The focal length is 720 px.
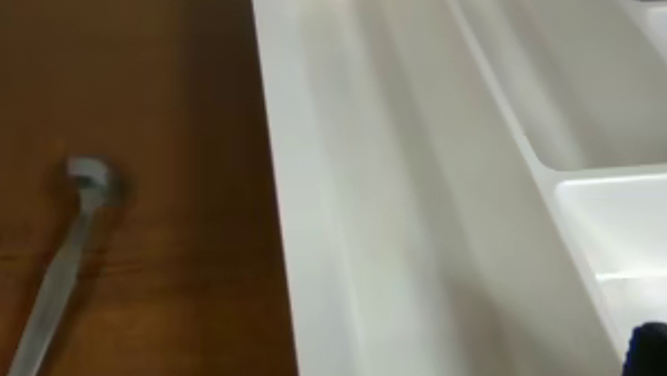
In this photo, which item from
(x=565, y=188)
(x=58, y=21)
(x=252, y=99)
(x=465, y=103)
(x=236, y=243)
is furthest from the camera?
(x=58, y=21)

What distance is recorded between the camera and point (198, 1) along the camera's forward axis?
41.0cm

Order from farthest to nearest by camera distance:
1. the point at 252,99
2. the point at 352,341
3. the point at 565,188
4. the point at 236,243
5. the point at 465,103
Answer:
1. the point at 252,99
2. the point at 465,103
3. the point at 236,243
4. the point at 565,188
5. the point at 352,341

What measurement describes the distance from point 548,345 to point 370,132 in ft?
0.433

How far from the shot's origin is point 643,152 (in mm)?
319

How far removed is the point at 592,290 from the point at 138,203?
180 mm

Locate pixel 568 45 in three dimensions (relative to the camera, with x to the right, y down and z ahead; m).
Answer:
(0.122, -0.075, 0.379)

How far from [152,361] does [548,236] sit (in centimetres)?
14.2

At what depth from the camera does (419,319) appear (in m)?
0.274

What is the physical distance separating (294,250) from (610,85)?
194 millimetres

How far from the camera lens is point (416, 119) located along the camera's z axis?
0.348 meters

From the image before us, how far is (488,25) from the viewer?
406 mm

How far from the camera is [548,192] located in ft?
0.839

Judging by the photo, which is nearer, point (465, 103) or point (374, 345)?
point (374, 345)

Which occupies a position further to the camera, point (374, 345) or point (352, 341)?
point (374, 345)

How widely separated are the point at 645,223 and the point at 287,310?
0.446 feet

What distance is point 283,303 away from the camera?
277 mm

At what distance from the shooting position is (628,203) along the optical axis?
0.881ft

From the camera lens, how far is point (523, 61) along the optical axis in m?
0.386

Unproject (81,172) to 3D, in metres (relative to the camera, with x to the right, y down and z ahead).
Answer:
(-0.111, -0.007, 0.312)

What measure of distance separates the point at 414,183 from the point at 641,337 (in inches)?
8.84

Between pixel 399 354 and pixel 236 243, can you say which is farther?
pixel 236 243

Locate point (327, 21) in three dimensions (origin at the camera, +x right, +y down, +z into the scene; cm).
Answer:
(-0.3, -9.3, 39.9)
